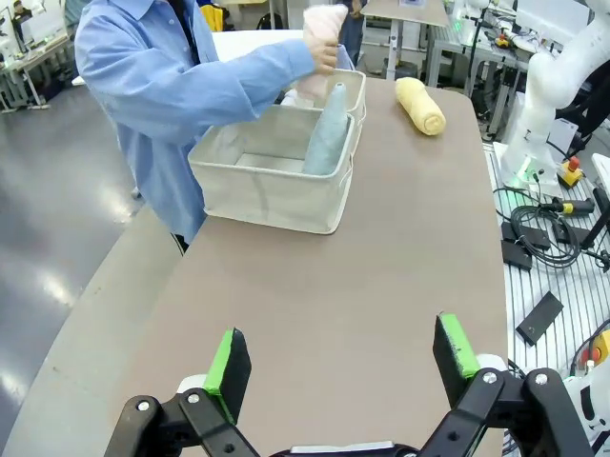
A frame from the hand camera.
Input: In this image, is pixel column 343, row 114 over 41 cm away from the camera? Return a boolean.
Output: True
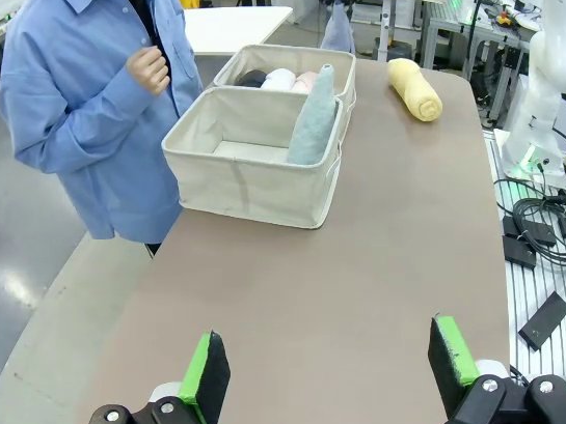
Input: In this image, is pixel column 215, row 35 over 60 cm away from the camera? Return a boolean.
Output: True
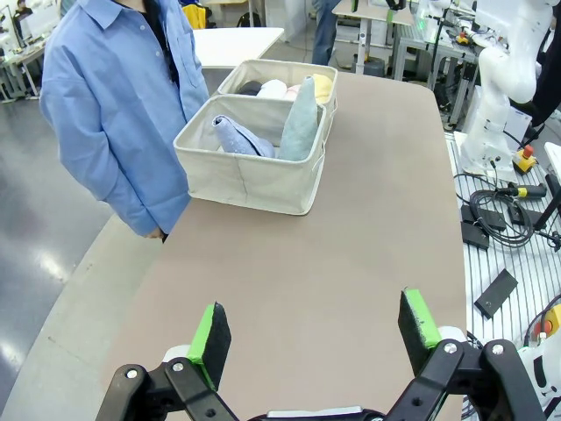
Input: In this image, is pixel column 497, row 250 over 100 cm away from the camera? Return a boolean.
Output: False
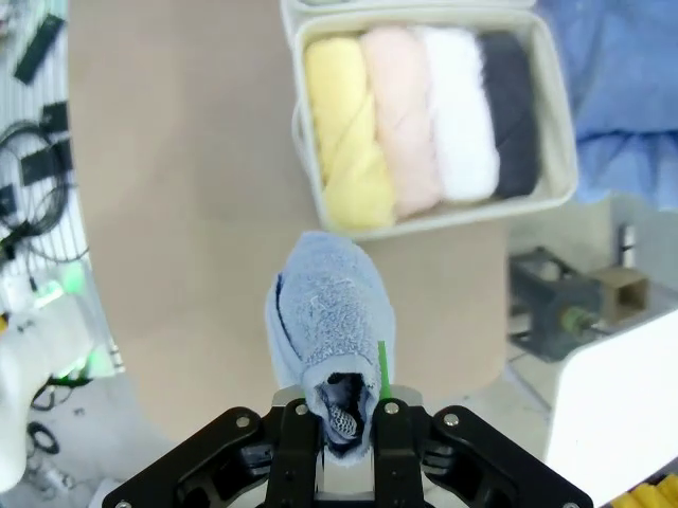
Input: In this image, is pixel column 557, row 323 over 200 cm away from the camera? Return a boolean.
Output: False
